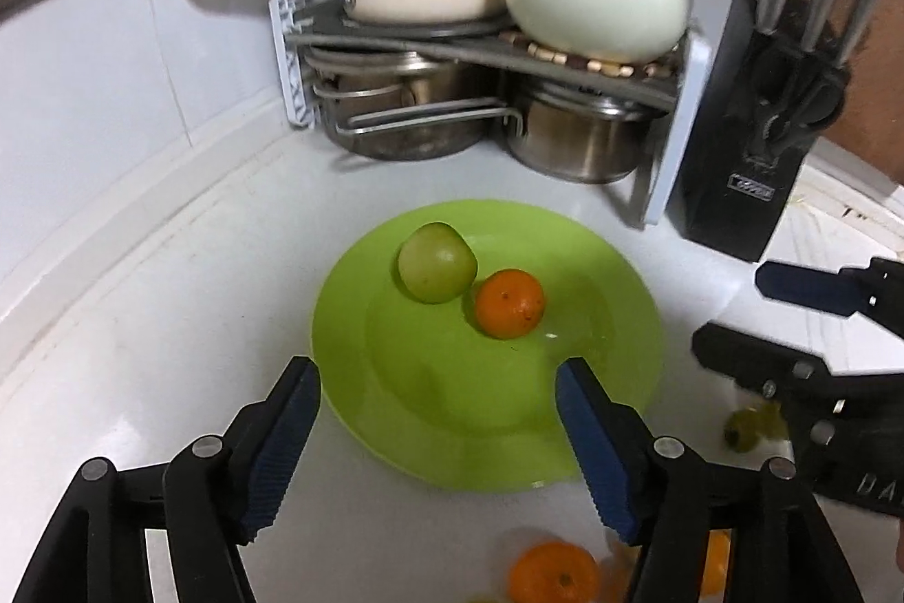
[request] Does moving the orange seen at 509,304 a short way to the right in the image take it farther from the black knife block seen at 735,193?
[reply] no
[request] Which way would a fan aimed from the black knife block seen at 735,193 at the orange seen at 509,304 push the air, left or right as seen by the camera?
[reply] left
